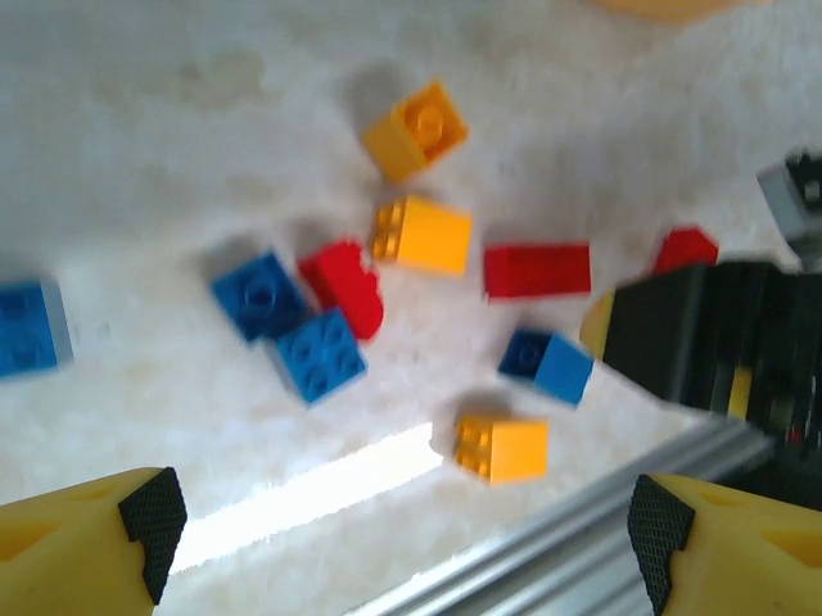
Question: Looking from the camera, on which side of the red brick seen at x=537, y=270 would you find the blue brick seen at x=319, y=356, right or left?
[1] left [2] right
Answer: [1] left

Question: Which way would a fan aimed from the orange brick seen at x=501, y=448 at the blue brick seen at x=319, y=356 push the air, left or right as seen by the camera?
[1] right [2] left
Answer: [2] left

